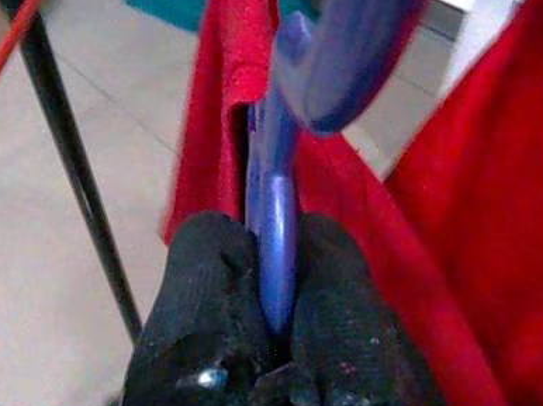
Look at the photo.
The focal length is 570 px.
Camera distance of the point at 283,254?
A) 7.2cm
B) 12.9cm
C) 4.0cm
A
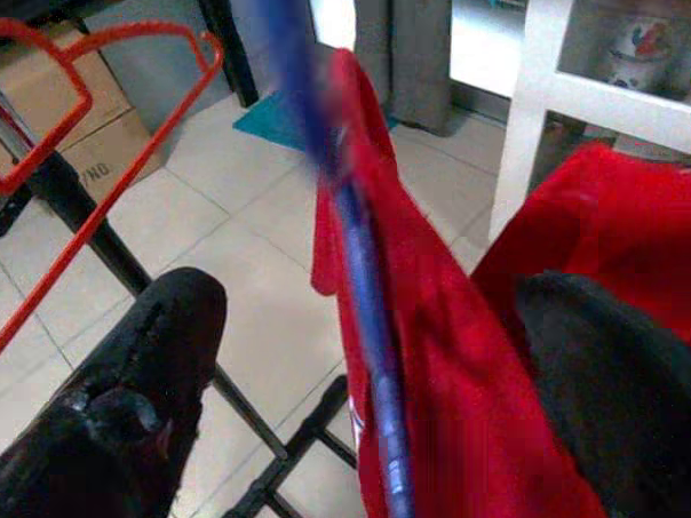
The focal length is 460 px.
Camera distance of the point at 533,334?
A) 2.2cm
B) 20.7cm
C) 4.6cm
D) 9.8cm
D
